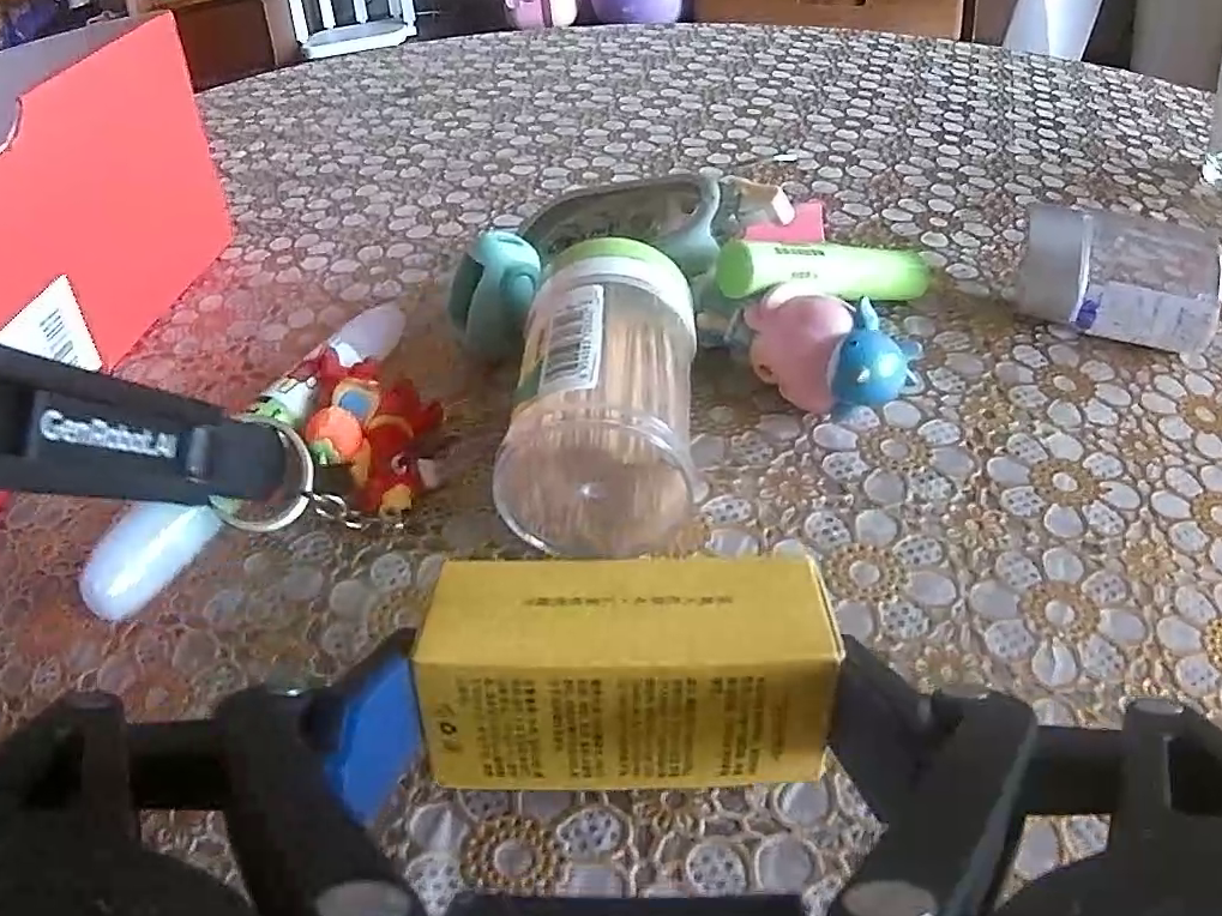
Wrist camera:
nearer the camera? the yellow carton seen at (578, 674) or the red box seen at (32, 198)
Going with the yellow carton.

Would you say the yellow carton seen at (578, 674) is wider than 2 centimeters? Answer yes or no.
Yes

